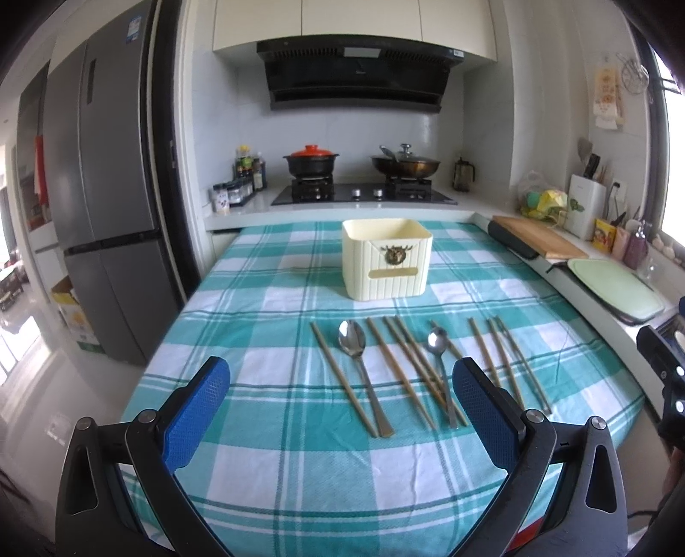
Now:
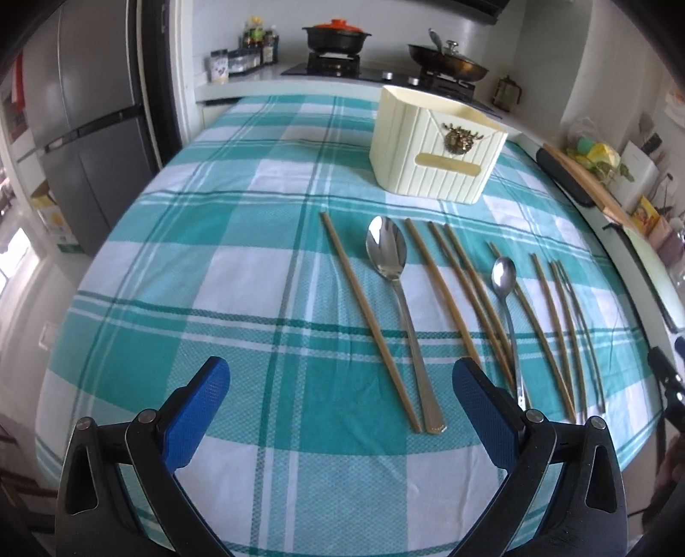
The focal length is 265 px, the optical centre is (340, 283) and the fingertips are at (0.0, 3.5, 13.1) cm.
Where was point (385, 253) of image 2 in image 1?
[350, 342]
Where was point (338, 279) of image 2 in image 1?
[323, 361]
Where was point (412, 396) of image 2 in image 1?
[371, 418]
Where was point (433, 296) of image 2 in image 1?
[384, 363]
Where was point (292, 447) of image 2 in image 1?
[300, 449]
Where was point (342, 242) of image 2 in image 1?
[325, 339]
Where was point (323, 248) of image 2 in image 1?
[313, 344]
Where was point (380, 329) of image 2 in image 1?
[349, 385]
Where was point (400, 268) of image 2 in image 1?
[361, 350]
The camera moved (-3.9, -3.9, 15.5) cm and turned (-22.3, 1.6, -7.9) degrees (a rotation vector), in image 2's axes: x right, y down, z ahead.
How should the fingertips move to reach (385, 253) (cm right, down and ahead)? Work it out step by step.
Match in image 1: (350, 342)
Lens distortion: small
Without the rotation = (350, 342) rotated by (22.3, -1.6, 7.9) degrees = (341, 238)
Shift in x = 341 - 385 = -44 px
Pixels from centre = 341 - 340 = 1 px
Depth = (focal length * move right - pixels from centre * move ahead) / shift = (265 * (-3.9) - 1 * 15.5) / (-44) = (-1033.5 - 15.5) / (-44) = -1049 / (-44) = 23.8 cm
Right of the camera ≈ 4.2 cm
Down from the camera ≈ -2.8 cm
From the fingertips = (right, down, depth) - fingertips = (4.2, -2.8, 23.8) - (0.0, 3.5, 13.1) = (4.2, -6.3, 10.7) cm
Between the fingers? no
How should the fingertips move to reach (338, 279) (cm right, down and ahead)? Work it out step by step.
Match in image 1: (323, 361)
Lens distortion: too large to triangulate
Depth ≈ 23.7 cm
Right of the camera = (x - centre x) * depth / focal length = (338 - 340) * 23.7 / 265 = -0.2 cm
Down from the camera = (y - centre y) * depth / focal length = (279 - 283) * 23.7 / 265 = -0.4 cm
From the fingertips = (right, down, depth) - fingertips = (-0.2, -0.4, 23.7) - (0.0, 3.5, 13.1) = (-0.2, -3.9, 10.6) cm
Between the fingers? no
